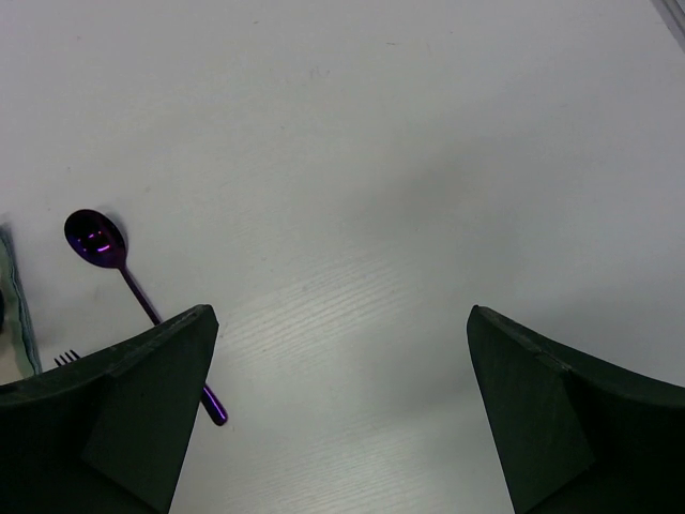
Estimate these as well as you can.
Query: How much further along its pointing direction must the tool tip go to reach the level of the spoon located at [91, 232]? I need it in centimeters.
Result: Still 14.9cm.
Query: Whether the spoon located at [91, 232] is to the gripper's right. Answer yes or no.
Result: No.
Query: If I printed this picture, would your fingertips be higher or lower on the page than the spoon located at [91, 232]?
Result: In the picture, the fingertips appear lower than the spoon located at [91, 232].
